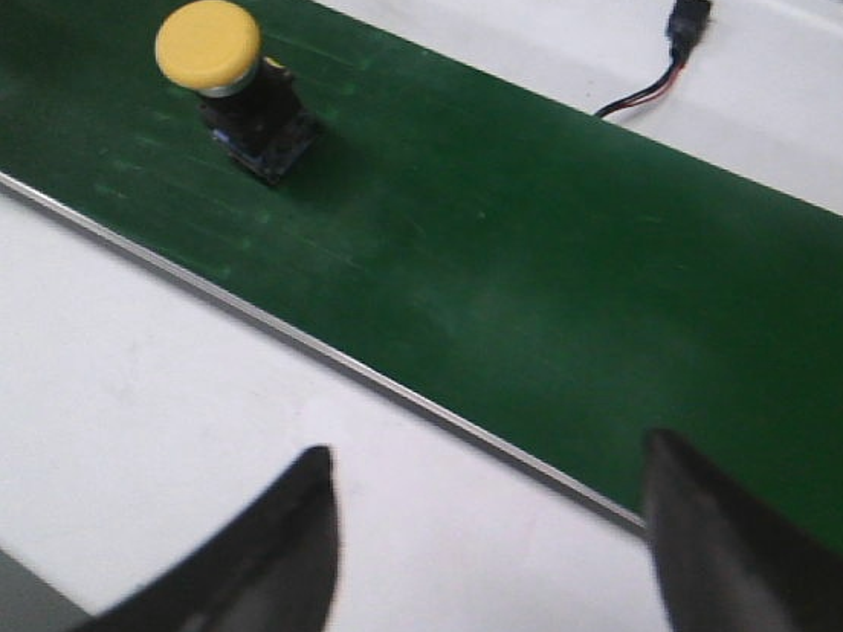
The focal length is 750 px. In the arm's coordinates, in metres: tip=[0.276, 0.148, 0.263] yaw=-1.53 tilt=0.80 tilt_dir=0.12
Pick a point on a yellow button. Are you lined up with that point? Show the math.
Yellow button: pixel (206, 45)
Where the gripper would land if lowered straight down: (544, 591)
Offset right in the picture ≈ -0.097 m
Offset up in the picture ≈ 0.165 m
Picture right, in the arm's axes = (cos(yaw), sin(yaw)) = (cos(-1.53), sin(-1.53)) = (0.041, -0.999)
Picture up, in the arm's axes = (-sin(yaw), cos(yaw)) = (0.999, 0.041)
Move = offset right * picture right + offset up * picture up = -0.097 * (0.041, -0.999) + 0.165 * (0.999, 0.041) = (0.161, 0.104) m
Target = tip + move = (0.276, 0.148) + (0.161, 0.104) = (0.437, 0.252) m
Distance to move = sqrt(0.161^2 + 0.104^2) = 0.192 m
Lined up (within 0.02 m)? 0.192 >= 0.02, so no
